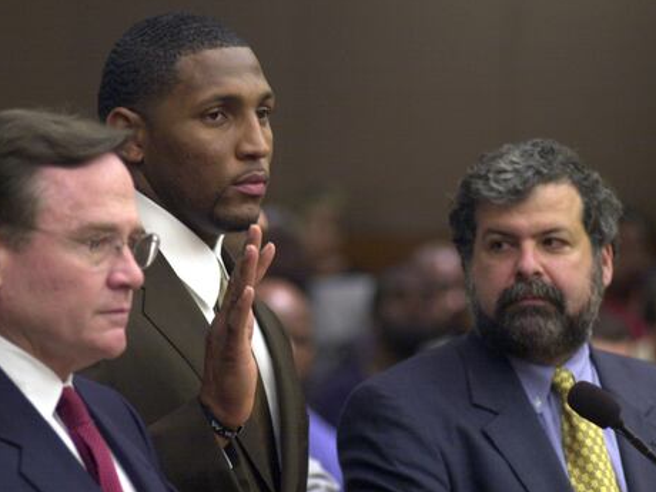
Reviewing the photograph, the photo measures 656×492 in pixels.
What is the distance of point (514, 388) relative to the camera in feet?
21.2

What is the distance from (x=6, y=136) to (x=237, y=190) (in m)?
1.23

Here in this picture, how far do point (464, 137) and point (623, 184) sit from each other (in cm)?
90

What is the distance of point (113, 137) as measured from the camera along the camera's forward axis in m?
4.74

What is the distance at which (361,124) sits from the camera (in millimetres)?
19191

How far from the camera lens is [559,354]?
652cm

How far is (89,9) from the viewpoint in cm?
1865

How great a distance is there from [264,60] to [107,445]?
564 inches

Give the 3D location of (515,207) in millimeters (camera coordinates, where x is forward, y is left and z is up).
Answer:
(6558, -351, 72)

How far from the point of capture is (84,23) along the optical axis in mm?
18711

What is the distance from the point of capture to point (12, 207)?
4.48 metres

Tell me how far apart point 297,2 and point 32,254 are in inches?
575

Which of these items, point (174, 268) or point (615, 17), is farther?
point (615, 17)

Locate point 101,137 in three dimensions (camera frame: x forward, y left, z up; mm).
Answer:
(4705, 304, 146)

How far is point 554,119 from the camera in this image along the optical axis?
18.8m

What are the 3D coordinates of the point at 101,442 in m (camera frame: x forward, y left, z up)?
(4.75, 0.31, -0.27)

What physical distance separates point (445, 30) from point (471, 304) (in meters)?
12.3

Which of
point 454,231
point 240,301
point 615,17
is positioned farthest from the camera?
point 615,17

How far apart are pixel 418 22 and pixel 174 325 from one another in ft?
43.6

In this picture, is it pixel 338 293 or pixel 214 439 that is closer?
pixel 214 439

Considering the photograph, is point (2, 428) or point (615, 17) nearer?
point (2, 428)

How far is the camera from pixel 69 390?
4747 mm

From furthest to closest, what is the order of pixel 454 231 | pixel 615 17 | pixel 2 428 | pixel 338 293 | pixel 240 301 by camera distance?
pixel 615 17 → pixel 338 293 → pixel 454 231 → pixel 240 301 → pixel 2 428
